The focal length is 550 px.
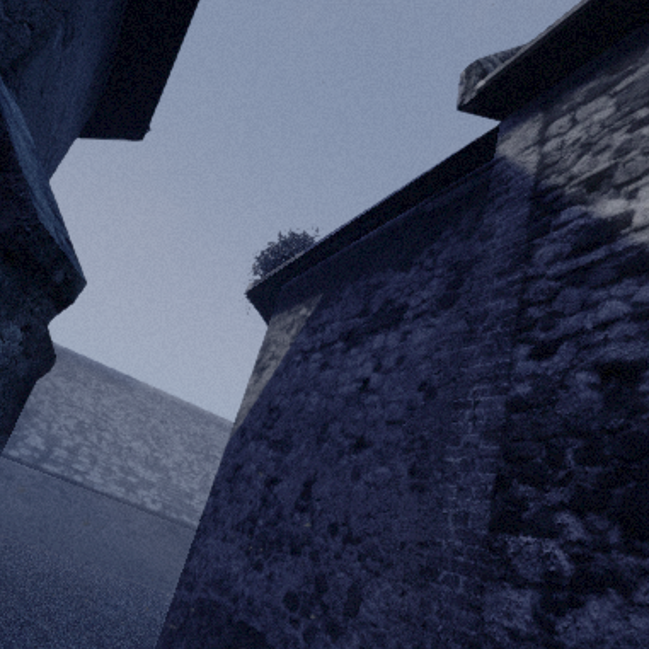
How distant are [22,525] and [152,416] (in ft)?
30.0

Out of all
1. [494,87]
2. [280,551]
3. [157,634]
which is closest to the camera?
[494,87]

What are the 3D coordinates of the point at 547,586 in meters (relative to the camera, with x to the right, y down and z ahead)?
(0.97, 1.14, 2.80)

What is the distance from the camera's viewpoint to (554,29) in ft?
12.6

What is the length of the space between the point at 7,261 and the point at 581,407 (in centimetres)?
286

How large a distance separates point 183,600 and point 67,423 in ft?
72.0

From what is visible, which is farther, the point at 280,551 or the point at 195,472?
the point at 195,472

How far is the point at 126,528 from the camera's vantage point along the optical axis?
84.1 feet

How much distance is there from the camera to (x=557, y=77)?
4.21 m

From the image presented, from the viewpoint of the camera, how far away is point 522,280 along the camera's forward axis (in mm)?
3727

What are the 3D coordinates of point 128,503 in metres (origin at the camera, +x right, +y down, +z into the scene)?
(-9.20, 8.07, 25.69)

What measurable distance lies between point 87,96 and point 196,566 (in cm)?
647

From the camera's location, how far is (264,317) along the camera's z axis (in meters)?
11.2

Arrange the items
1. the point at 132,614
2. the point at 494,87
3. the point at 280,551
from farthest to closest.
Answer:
the point at 132,614 → the point at 280,551 → the point at 494,87

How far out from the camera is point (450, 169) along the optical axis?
5.80 metres

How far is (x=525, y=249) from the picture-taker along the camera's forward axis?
382 centimetres

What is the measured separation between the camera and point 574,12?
3706 mm

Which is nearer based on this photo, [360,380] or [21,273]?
[21,273]

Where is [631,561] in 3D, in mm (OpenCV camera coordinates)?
(1203, 916, 2537)

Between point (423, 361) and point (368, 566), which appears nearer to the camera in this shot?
point (368, 566)

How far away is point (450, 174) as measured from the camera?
599cm

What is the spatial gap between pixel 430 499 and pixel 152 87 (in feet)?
16.8

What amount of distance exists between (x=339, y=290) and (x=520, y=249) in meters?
4.16
